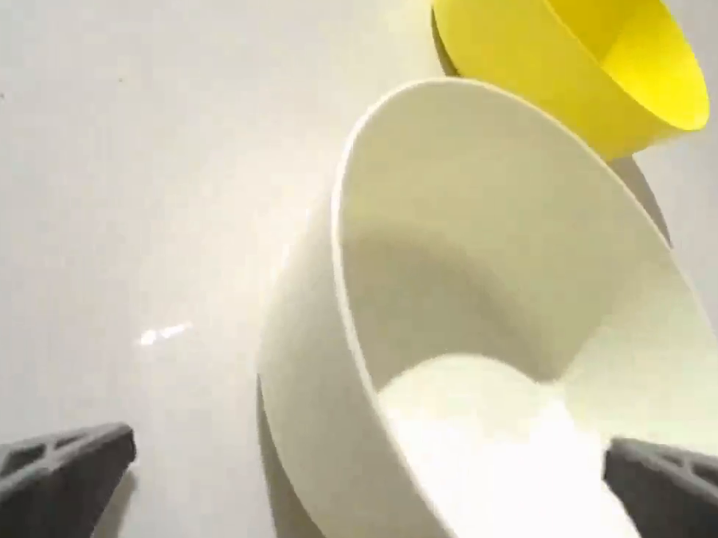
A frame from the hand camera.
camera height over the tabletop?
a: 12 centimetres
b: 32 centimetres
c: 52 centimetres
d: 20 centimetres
a
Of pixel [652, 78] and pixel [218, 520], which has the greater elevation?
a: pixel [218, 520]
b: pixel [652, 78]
b
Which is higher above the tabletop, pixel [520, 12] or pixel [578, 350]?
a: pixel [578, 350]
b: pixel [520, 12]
b
